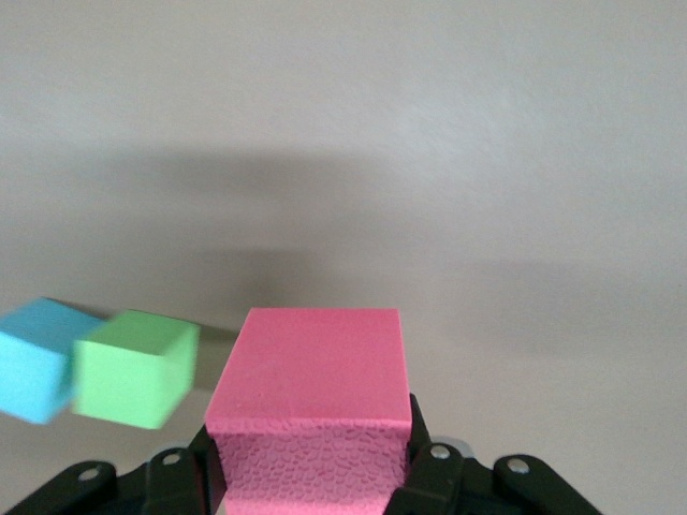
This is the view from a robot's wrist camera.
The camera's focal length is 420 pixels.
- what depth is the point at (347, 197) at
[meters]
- About 0.317 m.
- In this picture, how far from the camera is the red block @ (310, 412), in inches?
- About 4.5 in.
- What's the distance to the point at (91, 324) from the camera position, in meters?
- About 0.333 m.
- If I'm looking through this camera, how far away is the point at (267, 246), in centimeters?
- About 32.7 cm.
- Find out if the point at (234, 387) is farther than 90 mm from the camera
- Yes.
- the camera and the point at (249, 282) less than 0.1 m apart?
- No.
